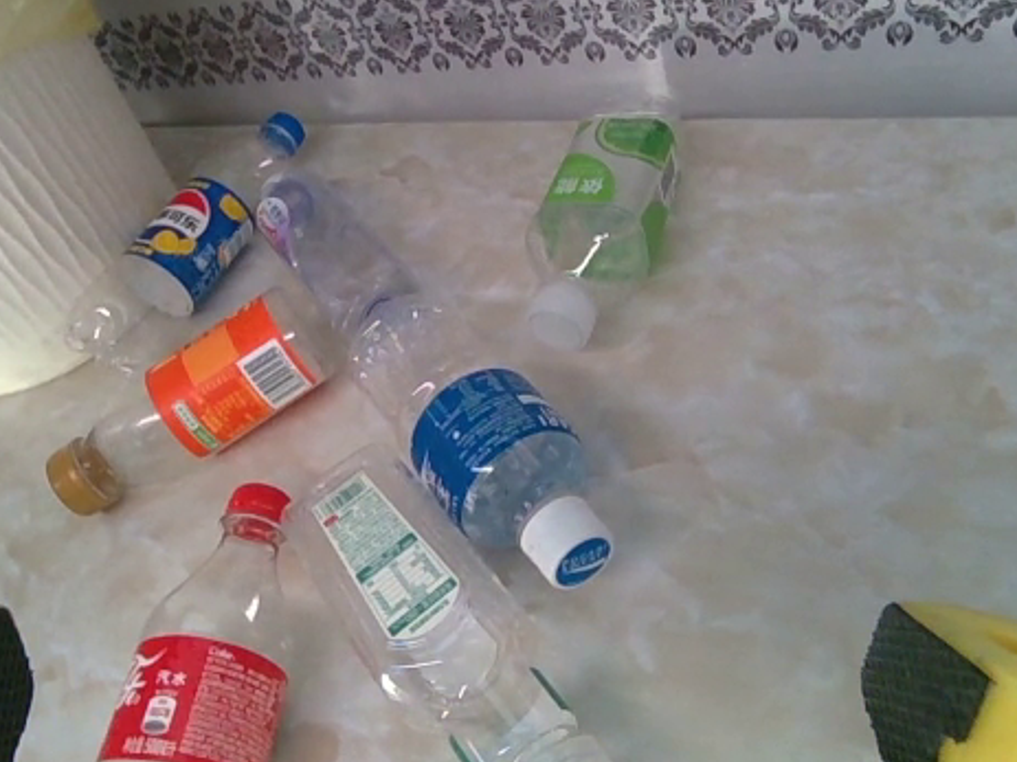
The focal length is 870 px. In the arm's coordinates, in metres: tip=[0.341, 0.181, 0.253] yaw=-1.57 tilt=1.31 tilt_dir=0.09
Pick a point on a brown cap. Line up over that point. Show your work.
Brown cap: pixel (84, 486)
Spot straight below the gripper: below the image
Error right in the image ~ -0.270 m
Error up in the image ~ 0.235 m
Image right, in the arm's axes = (cos(yaw), sin(yaw)) = (cos(-1.57), sin(-1.57)) = (0.001, -1.000)
Image up, in the arm's axes = (-sin(yaw), cos(yaw)) = (1.000, 0.001)
Move = error right * image right + error up * image up = -0.270 * (0.001, -1.000) + 0.235 * (1.000, 0.001) = (0.235, 0.270) m
Goal = tip + move = (0.341, 0.181) + (0.235, 0.270) = (0.576, 0.451) m
Length of the move = sqrt(0.235**2 + 0.270**2) = 0.358 m
Lined up before the move (within 0.02 m)? 0.358 >= 0.02, so no
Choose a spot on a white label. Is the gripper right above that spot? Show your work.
White label: pixel (407, 587)
Spot straight below the gripper: below the image
Error right in the image ~ -0.077 m
Error up in the image ~ 0.124 m
Image right, in the arm's axes = (cos(yaw), sin(yaw)) = (cos(-1.57), sin(-1.57)) = (0.001, -1.000)
Image up, in the arm's axes = (-sin(yaw), cos(yaw)) = (1.000, 0.001)
Move = error right * image right + error up * image up = -0.077 * (0.001, -1.000) + 0.124 * (1.000, 0.001) = (0.124, 0.077) m
Goal = tip + move = (0.341, 0.181) + (0.124, 0.077) = (0.465, 0.258) m
Length of the move = sqrt(0.124**2 + 0.077**2) = 0.146 m
Lined up (within 0.02 m)? 0.146 >= 0.02, so no
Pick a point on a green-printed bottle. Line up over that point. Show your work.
Green-printed bottle: pixel (602, 218)
Spot straight below the gripper: below the image
Error right in the image ~ 0.022 m
Error up in the image ~ 0.311 m
Image right, in the arm's axes = (cos(yaw), sin(yaw)) = (cos(-1.57), sin(-1.57)) = (0.001, -1.000)
Image up, in the arm's axes = (-sin(yaw), cos(yaw)) = (1.000, 0.001)
Move = error right * image right + error up * image up = 0.022 * (0.001, -1.000) + 0.311 * (1.000, 0.001) = (0.311, -0.022) m
Goal = tip + move = (0.341, 0.181) + (0.311, -0.022) = (0.652, 0.159) m
Length of the move = sqrt(0.311**2 + (-0.022)**2) = 0.312 m
Lined up before the move (within 0.02 m)? 0.312 >= 0.02, so no
